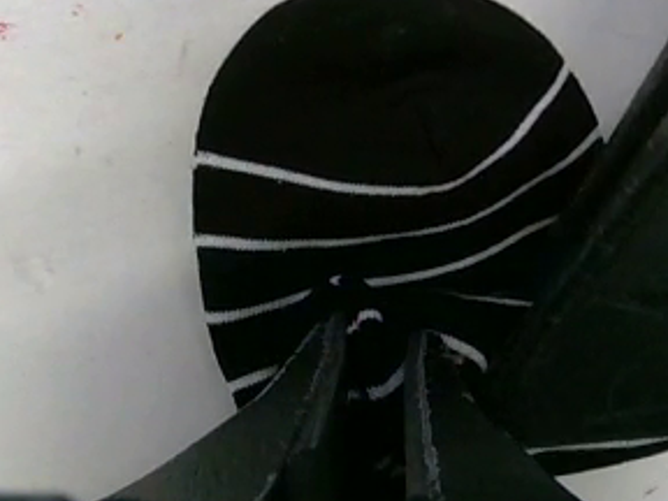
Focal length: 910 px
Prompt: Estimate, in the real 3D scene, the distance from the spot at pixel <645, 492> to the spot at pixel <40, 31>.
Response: Roughly 145 mm.

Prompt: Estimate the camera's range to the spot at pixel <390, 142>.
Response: Estimated at 158 mm.

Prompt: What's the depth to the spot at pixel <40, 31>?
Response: About 147 mm.

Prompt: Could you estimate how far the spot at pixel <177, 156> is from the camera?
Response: Around 154 mm.

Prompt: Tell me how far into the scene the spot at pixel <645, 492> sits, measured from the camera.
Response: It's roughly 184 mm from the lens.

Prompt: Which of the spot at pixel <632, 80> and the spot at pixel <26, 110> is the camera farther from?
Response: The spot at pixel <632, 80> is farther.

